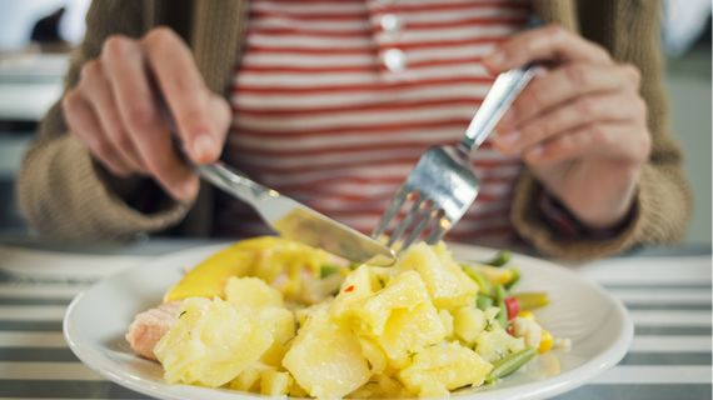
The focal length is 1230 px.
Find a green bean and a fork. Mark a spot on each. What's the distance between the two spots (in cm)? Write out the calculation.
Green bean: pixel (510, 364), depth: about 49.8 cm
Fork: pixel (449, 173), depth: about 64.4 cm
Offset in the image plane: about 8.2 cm
Depth offset = 64.4 - 49.8 = 14.6 cm
Distance = sqrt(offset in the image plane^2 + depth offset^2) = sqrt(8.2^2 + 14.6^2) = 16.7 cm
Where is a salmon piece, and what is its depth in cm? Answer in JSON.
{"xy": [151, 328], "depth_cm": 50.4}
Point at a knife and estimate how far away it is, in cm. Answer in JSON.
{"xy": [298, 219], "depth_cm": 58.8}
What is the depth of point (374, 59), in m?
0.82
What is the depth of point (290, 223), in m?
0.59
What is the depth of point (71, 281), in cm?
66.9
